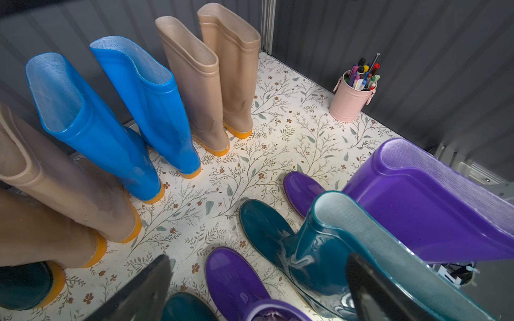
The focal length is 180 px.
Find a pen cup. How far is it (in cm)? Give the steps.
Position in the image: (350, 99)
Edge pixels: (345, 122), (355, 89)
Apparent size = sqrt((355 - 345)**2 + (122 - 89)**2) = 34 px
True size ~ 10.6 cm
Distance from the camera = focal length * true size / apparent size = 180 * 10.6 / 34 = 56.1 cm
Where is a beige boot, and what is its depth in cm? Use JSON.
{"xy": [191, 59], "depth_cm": 27.6}
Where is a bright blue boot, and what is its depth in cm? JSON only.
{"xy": [142, 79], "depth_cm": 24.2}
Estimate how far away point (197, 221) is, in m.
0.415
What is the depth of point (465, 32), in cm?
40.1
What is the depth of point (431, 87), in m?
0.493
